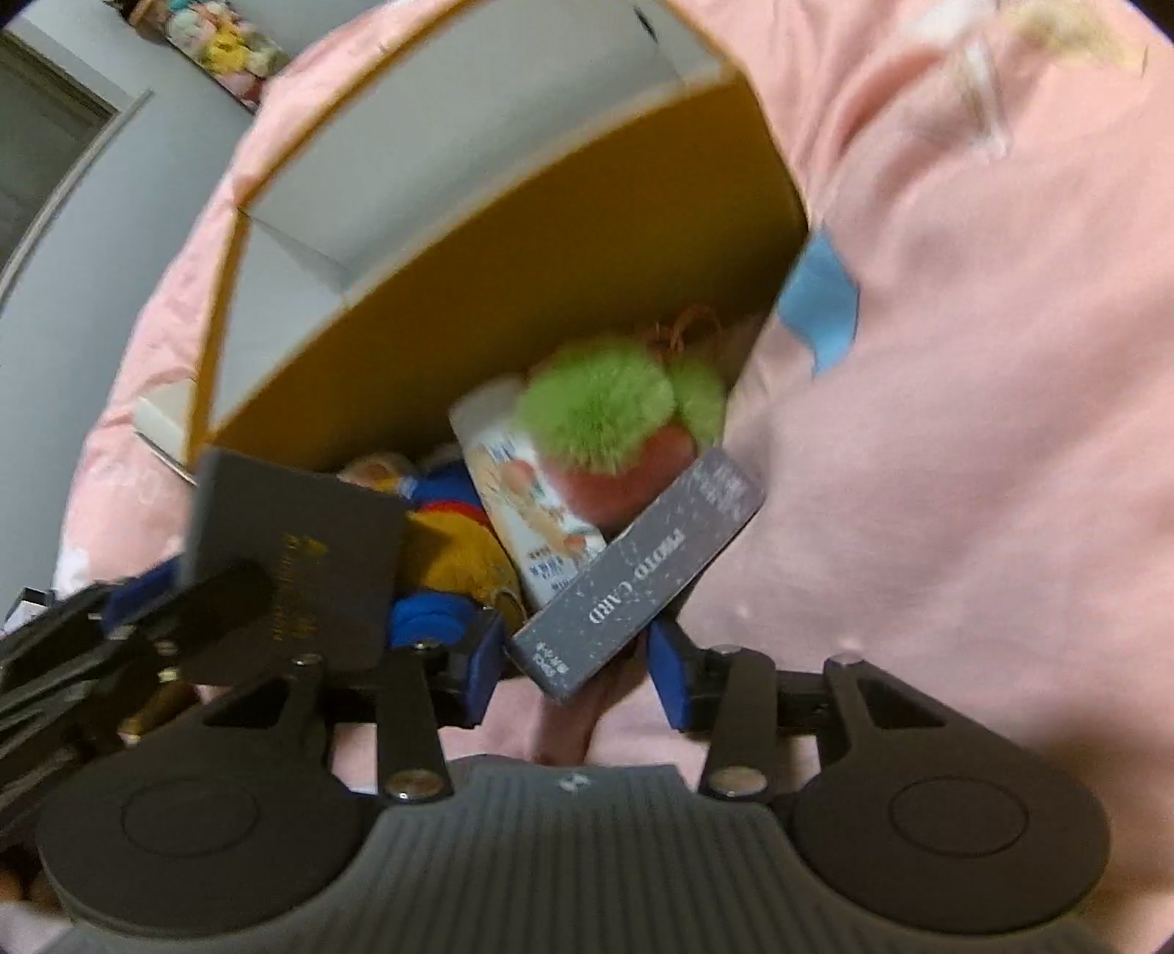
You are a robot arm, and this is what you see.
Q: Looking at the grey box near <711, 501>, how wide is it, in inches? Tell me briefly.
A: Close to 0.8 inches.
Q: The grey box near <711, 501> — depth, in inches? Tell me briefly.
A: That's 5.6 inches.
